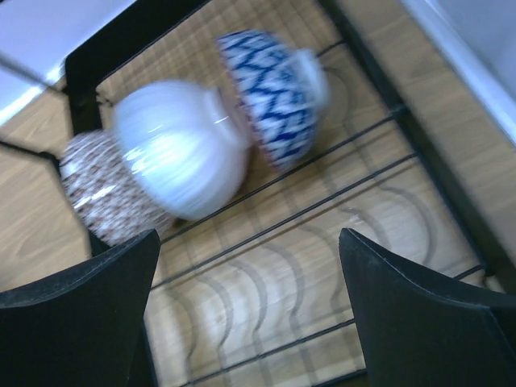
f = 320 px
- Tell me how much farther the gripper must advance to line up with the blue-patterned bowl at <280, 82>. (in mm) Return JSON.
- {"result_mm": 102}
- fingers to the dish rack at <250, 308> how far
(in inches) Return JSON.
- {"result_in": 6.2}
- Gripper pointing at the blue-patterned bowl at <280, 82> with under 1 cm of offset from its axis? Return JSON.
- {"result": false}
